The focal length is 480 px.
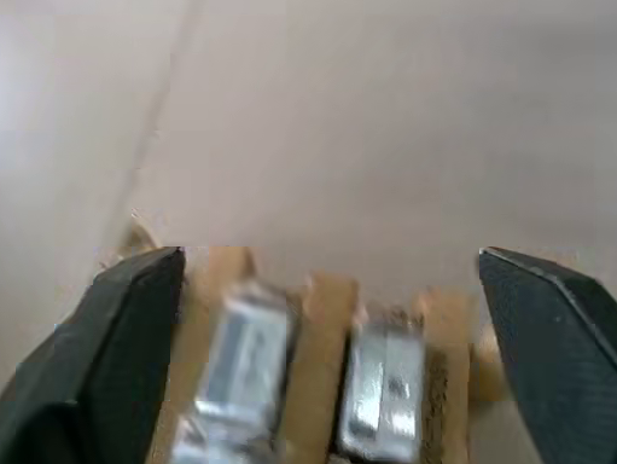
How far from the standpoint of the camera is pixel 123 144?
24.7cm

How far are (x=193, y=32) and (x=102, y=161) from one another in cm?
11.4

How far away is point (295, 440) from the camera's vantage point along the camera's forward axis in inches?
5.93

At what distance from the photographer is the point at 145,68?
278mm

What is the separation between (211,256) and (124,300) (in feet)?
0.36

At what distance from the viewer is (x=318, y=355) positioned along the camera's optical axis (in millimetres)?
164

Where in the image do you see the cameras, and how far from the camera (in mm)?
(244, 348), 152 mm

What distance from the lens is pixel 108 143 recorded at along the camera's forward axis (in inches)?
9.71

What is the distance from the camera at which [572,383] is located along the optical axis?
0.07 m

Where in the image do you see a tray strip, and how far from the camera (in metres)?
[309,421], 0.153 metres

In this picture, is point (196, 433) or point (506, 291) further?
point (196, 433)

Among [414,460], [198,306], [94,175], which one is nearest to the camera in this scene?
[414,460]

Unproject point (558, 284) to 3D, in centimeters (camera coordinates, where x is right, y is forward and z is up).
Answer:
(3.9, 7.5, -0.8)

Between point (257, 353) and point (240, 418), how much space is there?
0.02 metres

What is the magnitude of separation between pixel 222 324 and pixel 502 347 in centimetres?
9.1

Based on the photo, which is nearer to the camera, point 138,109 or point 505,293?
point 505,293

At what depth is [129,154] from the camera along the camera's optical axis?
24.3cm

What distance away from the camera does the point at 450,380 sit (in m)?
0.16

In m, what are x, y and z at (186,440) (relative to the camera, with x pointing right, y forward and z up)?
(-0.036, 0.139, -0.062)
